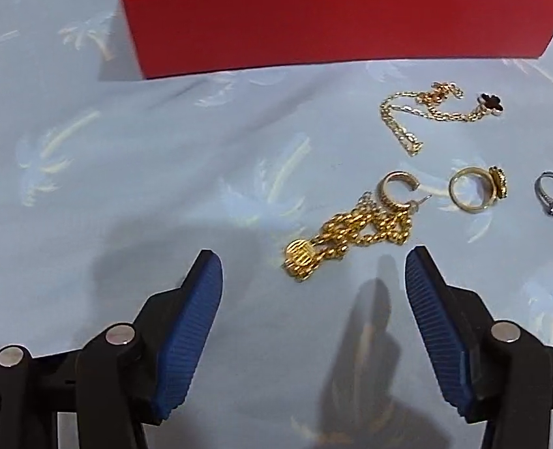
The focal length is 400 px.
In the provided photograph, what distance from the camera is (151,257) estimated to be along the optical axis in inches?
5.65

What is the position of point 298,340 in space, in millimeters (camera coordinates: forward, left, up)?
(132, -7, -40)

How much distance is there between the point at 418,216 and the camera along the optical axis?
152mm

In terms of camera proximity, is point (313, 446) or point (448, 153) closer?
point (313, 446)

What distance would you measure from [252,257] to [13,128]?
0.140 meters

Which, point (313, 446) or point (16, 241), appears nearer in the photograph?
point (313, 446)

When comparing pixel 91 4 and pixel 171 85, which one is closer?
pixel 171 85

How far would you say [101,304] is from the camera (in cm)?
13.5

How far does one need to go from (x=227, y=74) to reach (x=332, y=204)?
0.281 feet

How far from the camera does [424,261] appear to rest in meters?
0.108

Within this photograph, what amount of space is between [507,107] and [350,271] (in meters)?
0.126

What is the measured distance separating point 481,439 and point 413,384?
0.113 feet

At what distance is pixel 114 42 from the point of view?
0.197m

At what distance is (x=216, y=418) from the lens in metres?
0.120

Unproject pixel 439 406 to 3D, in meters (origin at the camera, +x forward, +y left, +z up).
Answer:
(0.120, -0.053, -0.065)

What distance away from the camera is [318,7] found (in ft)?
0.514

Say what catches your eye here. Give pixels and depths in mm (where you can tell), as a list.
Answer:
- gold chain (343, 236)
- red tray (343, 24): 167 mm

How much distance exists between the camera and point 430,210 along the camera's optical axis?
154 millimetres
